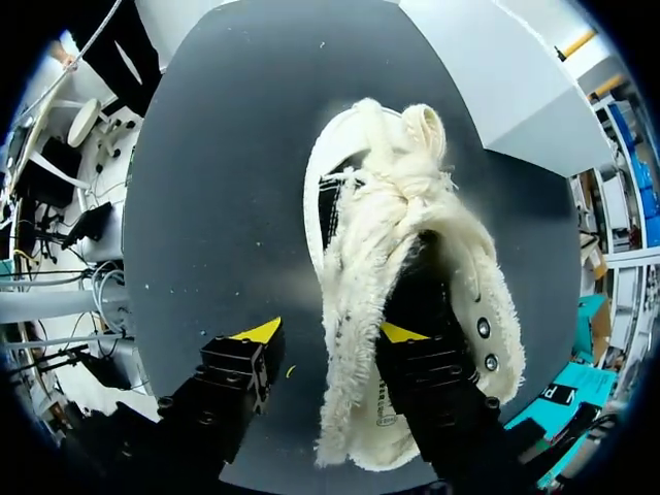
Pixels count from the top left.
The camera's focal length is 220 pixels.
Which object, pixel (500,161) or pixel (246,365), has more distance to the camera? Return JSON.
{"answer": "pixel (500,161)"}

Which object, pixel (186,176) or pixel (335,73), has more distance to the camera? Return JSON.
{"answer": "pixel (335,73)"}

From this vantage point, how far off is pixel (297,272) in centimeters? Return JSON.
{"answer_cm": 14.6}

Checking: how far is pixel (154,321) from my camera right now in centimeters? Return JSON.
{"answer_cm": 12.8}

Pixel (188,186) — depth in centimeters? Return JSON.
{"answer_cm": 14.2}

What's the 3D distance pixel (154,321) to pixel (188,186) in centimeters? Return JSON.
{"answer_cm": 11.7}

